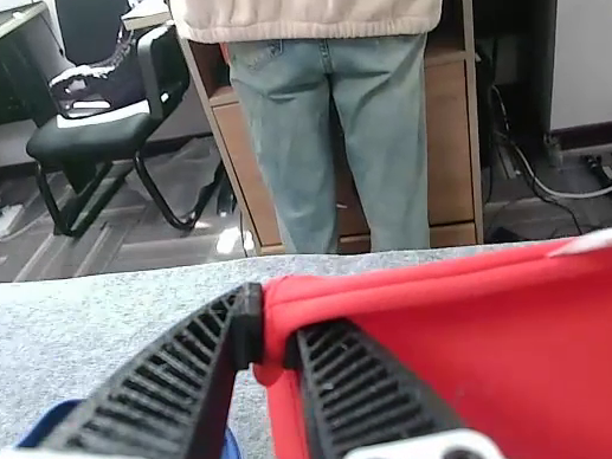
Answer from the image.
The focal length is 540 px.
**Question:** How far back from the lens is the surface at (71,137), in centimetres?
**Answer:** The camera is 164.8 centimetres from the surface at (71,137).

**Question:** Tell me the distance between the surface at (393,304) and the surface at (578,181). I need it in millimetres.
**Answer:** Estimated: 1708 millimetres.

